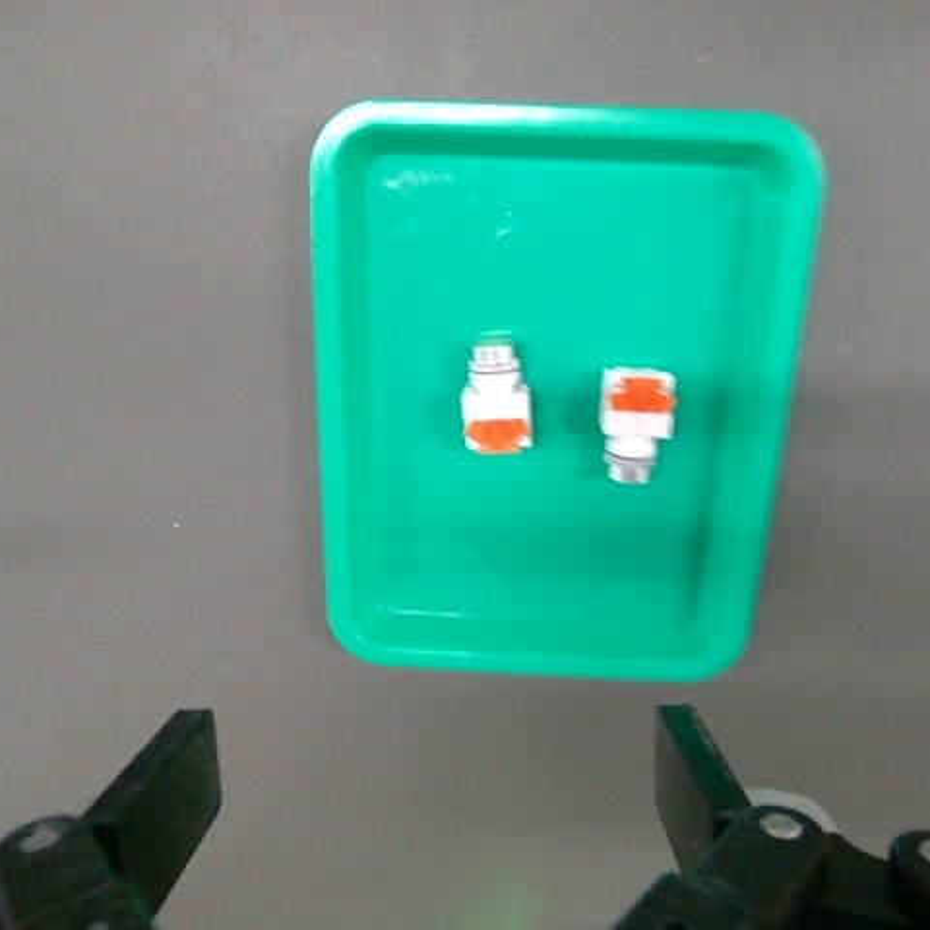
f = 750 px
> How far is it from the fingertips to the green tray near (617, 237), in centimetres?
About 33.1 cm.
